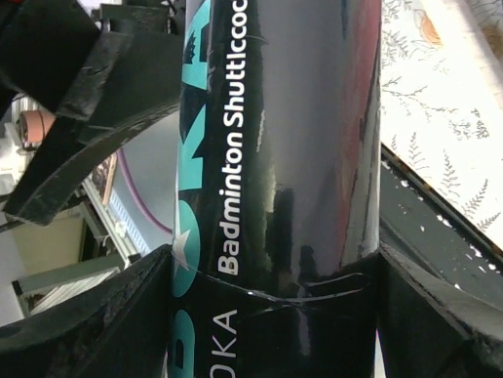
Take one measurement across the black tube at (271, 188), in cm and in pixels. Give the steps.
Actual span ≈ 5.8 cm
Endpoints: (178, 185), (377, 192)
Apparent span = √((377 - 178)² + (192 - 185)²) = 199 px
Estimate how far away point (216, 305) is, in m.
0.110
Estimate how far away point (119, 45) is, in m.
0.196
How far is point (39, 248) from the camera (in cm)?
227.8
